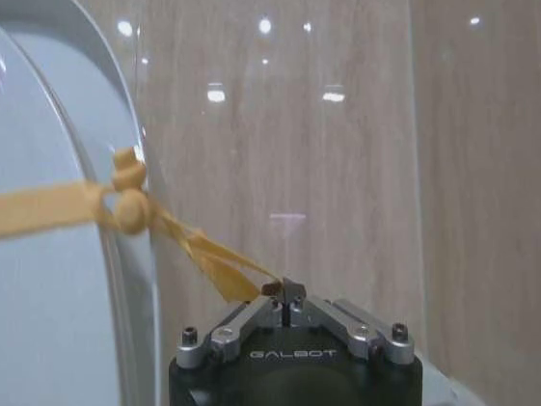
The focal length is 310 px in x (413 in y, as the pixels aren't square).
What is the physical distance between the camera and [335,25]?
24.49 inches

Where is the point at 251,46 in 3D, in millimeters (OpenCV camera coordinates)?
(-38, -236, 621)

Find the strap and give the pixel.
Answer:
(214, 263)

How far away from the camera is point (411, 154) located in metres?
0.595

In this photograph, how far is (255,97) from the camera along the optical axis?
2.008 ft

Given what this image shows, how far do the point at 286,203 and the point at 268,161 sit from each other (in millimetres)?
70

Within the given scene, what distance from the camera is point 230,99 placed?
61.2 centimetres

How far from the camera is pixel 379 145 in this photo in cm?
59.8

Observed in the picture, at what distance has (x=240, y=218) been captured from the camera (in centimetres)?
59.1

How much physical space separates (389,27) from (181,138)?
17.58 inches

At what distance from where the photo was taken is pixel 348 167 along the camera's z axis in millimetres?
597

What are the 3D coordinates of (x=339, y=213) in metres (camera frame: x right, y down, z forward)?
(0.132, 0.015, 0.589)

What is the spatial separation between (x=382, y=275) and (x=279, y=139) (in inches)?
10.77

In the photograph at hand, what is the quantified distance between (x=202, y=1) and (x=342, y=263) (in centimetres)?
48.2

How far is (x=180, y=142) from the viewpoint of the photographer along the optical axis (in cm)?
60.6
